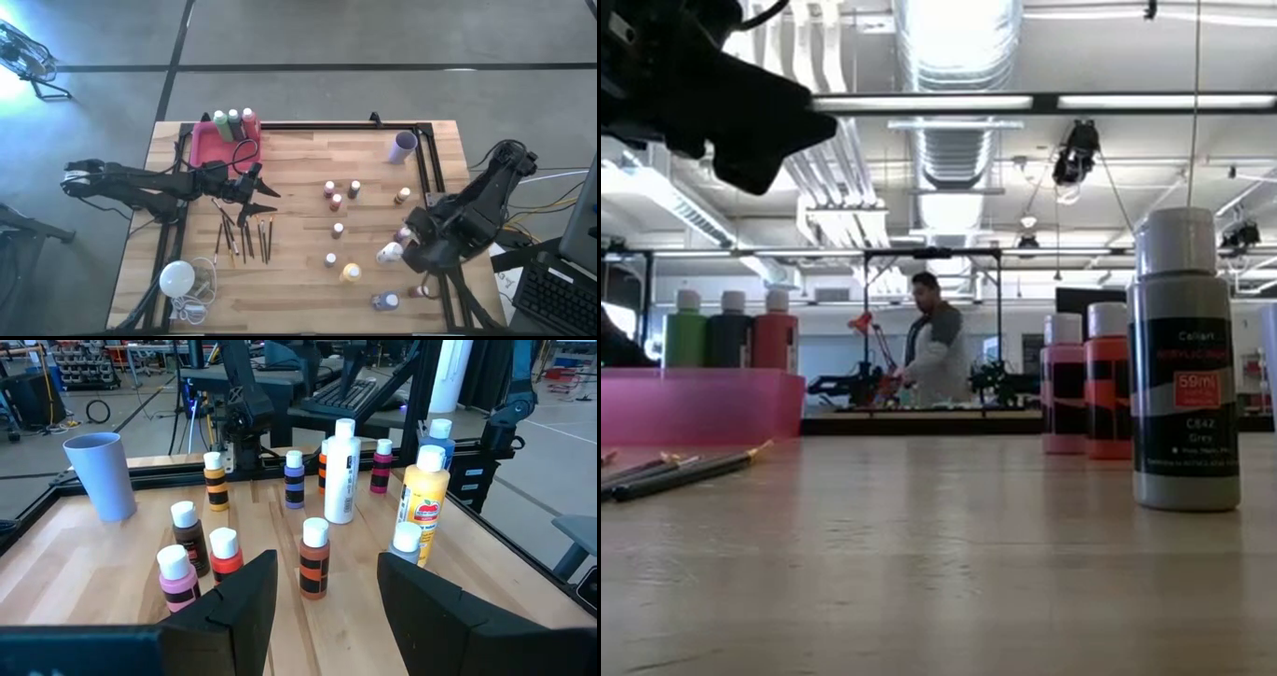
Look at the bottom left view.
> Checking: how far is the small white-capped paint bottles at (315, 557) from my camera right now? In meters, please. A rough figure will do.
0.32
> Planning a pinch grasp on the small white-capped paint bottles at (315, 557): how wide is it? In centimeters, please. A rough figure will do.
3
